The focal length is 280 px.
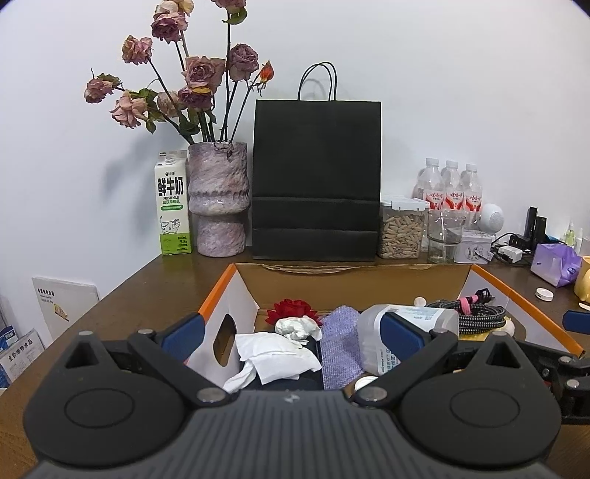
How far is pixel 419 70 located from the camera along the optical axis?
54.4 centimetres

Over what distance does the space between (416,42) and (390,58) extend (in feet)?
0.34

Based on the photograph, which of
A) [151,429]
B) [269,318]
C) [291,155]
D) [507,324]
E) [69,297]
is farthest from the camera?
[69,297]

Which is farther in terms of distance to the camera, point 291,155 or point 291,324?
point 291,155

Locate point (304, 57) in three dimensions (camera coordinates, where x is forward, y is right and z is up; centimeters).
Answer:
(55.3, 2.8, 45.7)

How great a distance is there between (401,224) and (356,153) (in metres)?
0.18

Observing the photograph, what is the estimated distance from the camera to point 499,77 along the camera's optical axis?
0.52 meters

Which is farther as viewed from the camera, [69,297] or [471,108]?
[69,297]

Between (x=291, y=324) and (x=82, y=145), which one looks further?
(x=82, y=145)

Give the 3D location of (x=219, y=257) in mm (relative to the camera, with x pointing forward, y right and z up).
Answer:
(583, -158, -24)

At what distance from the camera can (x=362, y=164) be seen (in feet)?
1.69

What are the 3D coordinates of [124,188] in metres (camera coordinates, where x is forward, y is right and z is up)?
(0.659, -0.474, 0.164)

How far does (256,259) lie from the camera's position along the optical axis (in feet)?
1.88

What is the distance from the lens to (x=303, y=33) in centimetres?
53.1

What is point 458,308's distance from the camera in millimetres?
264

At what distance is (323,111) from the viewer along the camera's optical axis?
499 millimetres

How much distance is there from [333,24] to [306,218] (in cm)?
50.5

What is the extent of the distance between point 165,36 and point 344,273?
1.593 feet

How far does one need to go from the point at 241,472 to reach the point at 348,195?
1.750 ft

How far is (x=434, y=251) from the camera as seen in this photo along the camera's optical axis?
1.791 ft

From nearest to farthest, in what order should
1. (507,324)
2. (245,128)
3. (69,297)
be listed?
(507,324), (245,128), (69,297)

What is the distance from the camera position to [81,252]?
722mm

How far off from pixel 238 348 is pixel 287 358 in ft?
0.13
